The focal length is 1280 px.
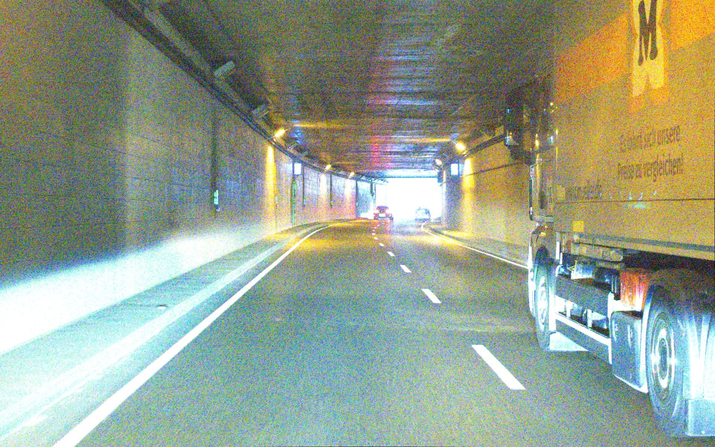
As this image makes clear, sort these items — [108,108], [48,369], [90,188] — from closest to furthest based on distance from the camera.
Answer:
[48,369] → [90,188] → [108,108]

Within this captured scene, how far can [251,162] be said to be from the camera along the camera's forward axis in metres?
35.4

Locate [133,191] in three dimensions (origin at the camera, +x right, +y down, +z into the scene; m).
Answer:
(-2.89, -0.36, 16.66)

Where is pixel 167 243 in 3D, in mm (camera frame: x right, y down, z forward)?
(-2875, 368, 19563)

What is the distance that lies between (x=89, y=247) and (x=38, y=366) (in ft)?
12.3

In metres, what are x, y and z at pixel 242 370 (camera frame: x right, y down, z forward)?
(-1.01, 1.35, 11.45)

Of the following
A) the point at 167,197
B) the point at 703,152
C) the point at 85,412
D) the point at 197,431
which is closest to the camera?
the point at 703,152

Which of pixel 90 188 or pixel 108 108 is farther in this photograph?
pixel 108 108

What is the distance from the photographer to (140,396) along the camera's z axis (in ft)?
32.5

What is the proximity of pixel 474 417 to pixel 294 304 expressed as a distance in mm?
9582

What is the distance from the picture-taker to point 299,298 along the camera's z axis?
1998 cm

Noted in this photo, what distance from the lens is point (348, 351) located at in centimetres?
1306

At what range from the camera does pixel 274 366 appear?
11.7 meters

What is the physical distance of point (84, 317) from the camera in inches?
536

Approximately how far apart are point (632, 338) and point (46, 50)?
6108 millimetres

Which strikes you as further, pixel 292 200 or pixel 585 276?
pixel 292 200

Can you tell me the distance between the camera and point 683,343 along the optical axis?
8.01 metres

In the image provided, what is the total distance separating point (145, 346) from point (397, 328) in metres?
3.65

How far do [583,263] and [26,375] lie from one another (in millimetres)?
5370

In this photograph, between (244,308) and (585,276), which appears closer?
(585,276)

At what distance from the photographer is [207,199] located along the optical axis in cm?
2481

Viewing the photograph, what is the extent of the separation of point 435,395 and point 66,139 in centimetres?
491

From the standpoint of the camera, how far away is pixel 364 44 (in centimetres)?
2505
